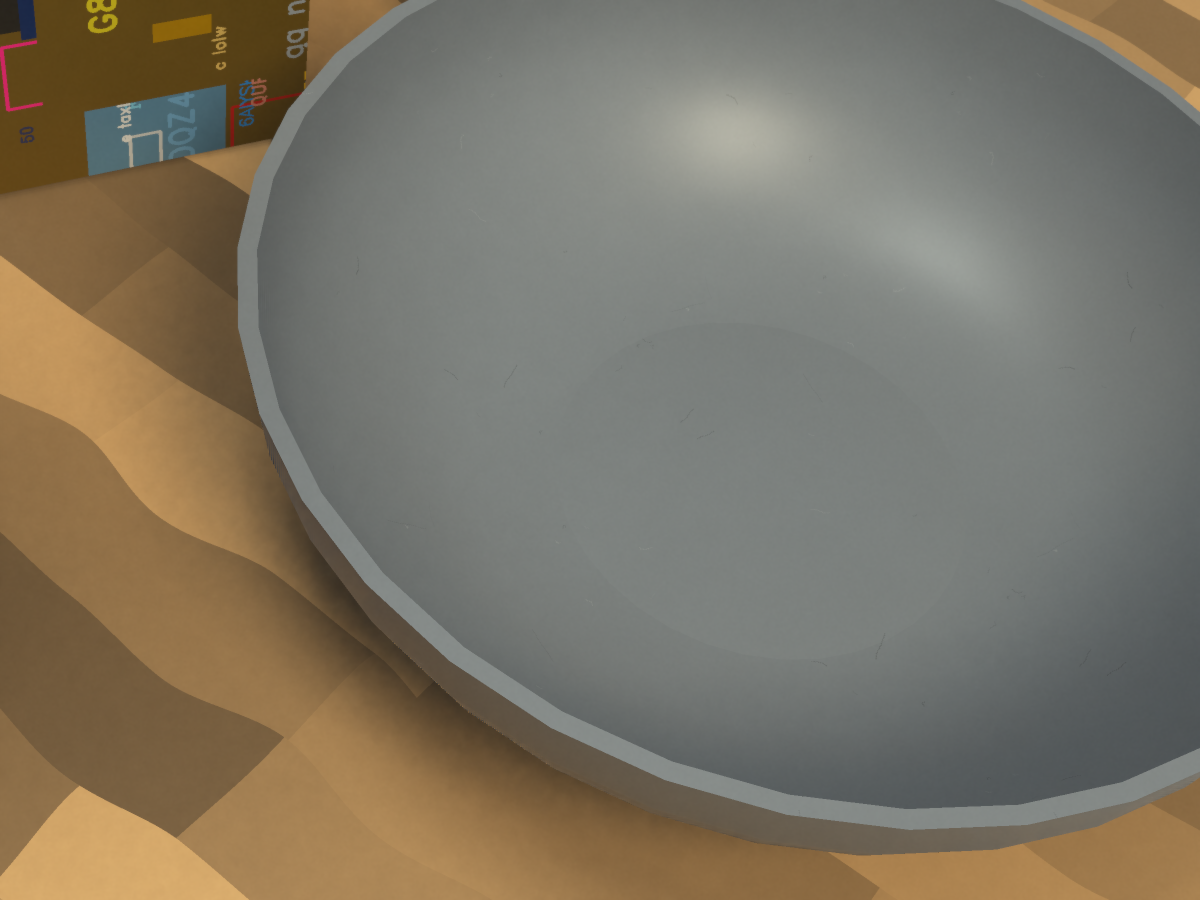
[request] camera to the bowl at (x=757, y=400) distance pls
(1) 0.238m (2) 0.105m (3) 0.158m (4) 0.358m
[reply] (4)
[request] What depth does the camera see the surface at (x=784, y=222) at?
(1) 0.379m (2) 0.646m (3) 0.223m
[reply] (1)
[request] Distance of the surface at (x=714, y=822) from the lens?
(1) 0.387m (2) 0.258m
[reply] (2)
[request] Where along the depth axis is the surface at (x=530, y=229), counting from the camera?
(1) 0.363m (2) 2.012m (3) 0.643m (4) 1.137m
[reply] (1)
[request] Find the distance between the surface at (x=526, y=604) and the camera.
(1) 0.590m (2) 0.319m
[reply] (2)
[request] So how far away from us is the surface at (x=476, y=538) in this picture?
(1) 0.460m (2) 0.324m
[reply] (2)
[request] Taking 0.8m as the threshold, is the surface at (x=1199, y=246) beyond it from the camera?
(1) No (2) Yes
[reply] (1)
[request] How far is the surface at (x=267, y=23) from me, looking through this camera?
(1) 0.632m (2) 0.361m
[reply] (2)
